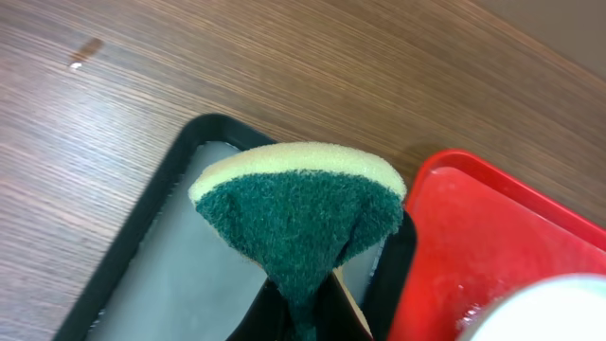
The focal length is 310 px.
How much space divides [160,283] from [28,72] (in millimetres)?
184

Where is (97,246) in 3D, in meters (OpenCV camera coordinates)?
(-0.145, 0.053, 0.213)

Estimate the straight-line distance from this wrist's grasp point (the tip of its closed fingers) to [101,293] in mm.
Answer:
166

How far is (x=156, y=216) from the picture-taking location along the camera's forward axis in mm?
223

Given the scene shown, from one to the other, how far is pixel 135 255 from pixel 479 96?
1.164ft

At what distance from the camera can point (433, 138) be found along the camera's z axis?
0.30m

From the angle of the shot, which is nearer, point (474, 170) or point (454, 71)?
point (474, 170)

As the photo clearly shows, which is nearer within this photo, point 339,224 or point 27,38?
point 339,224

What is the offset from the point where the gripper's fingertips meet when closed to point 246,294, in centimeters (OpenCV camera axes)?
(-4.1, 5.8, 13.3)

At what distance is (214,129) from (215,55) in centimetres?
8.0

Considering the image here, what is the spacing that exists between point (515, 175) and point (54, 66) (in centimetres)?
42.6

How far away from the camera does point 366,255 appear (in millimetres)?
255

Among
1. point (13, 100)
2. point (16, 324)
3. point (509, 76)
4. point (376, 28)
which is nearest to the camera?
point (16, 324)

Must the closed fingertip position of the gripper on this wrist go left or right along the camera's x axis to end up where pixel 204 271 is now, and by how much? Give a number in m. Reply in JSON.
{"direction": "left", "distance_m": 0.071}

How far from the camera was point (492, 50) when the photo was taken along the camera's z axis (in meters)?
0.35

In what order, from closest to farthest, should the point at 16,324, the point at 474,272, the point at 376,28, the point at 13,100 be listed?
the point at 16,324, the point at 13,100, the point at 474,272, the point at 376,28

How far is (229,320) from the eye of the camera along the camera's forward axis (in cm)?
22.2

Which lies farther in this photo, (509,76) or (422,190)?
(509,76)

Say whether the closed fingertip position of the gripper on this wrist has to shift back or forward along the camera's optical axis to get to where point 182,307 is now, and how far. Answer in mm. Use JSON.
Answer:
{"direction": "forward", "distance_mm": 121}

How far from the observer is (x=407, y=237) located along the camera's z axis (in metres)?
0.23

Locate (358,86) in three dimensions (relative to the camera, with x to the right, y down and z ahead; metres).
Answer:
(0.052, -0.081, 0.293)

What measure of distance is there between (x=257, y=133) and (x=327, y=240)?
155mm

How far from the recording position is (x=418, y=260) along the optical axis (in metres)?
0.27

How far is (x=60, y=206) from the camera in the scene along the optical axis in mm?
213

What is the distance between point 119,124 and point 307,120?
14.9cm

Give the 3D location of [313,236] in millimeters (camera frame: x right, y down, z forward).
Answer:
(2, 15, 72)

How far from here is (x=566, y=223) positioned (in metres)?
0.31
